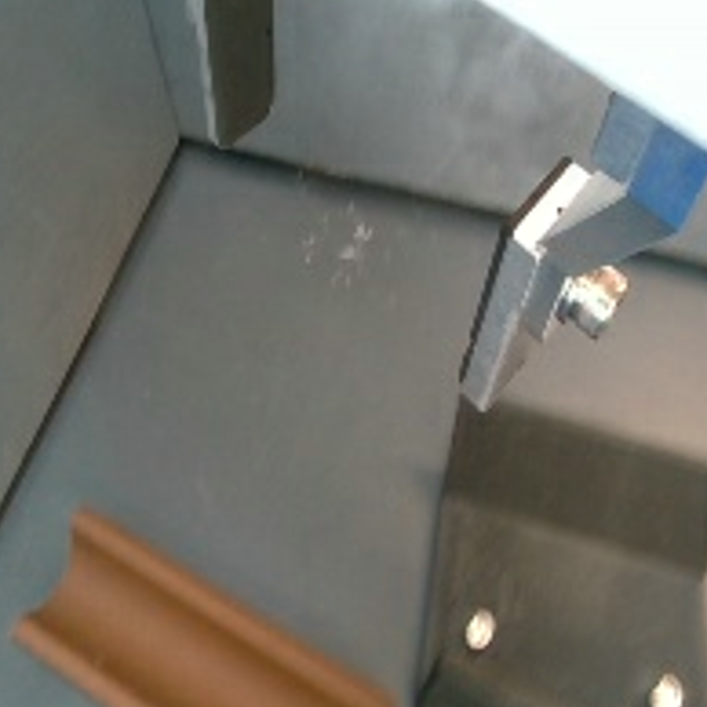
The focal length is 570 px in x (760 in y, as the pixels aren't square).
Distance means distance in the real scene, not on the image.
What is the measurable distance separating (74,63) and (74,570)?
22.2 centimetres

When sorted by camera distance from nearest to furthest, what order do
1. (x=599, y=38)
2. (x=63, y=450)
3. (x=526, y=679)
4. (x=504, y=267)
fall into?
(x=599, y=38)
(x=504, y=267)
(x=526, y=679)
(x=63, y=450)

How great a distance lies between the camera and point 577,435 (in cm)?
26.4

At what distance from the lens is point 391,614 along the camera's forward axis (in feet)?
0.86

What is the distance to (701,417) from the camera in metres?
0.31

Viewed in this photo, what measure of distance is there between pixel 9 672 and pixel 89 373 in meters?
0.12

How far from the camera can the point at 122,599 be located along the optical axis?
24.1cm

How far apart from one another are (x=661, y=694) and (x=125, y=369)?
0.28 metres

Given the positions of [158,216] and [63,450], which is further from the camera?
[158,216]

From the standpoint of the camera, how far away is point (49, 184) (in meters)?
0.31

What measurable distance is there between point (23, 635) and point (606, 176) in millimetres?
241

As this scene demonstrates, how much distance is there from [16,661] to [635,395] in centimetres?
32.1

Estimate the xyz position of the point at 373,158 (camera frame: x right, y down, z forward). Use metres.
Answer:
(0.012, -0.094, 0.365)

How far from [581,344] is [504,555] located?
112 mm

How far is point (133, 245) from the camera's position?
0.35 m

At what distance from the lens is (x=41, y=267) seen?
296 millimetres

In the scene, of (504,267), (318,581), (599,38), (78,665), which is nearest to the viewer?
(599,38)

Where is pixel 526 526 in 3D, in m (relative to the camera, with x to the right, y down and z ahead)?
(0.081, 0.061, 0.274)

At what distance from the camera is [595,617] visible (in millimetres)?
257

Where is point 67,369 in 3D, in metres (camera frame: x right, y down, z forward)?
(-0.157, 0.007, 0.302)

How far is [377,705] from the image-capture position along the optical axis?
0.716ft

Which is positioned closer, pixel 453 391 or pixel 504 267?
pixel 504 267

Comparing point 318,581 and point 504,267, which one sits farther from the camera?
point 318,581
